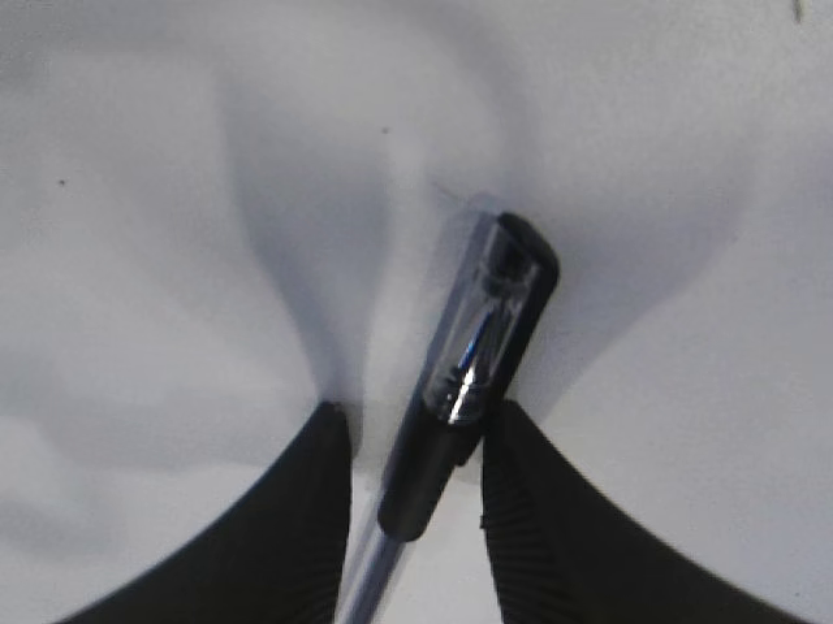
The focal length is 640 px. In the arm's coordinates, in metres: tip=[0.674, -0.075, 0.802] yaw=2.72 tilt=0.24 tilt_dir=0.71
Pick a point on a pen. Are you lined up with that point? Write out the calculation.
Pen: pixel (461, 390)
Spot straight below the gripper: (412, 422)
Error right in the picture ~ 0.009 m
Error up in the picture ~ 0.014 m
Picture right, in the arm's axes = (cos(yaw), sin(yaw)) = (cos(2.72), sin(2.72)) = (-0.912, 0.409)
Picture up, in the arm's axes = (-sin(yaw), cos(yaw)) = (-0.409, -0.912)
Move = error right * picture right + error up * picture up = 0.009 * (-0.912, 0.409) + 0.014 * (-0.409, -0.912) = (-0.014, -0.009) m
Goal = tip + move = (0.674, -0.075) + (-0.014, -0.009) = (0.660, -0.084) m
Length of the move = sqrt((-0.014)**2 + (-0.009)**2) = 0.017 m
Lined up (within 0.02 m)? 0.017 < 0.02, so yes
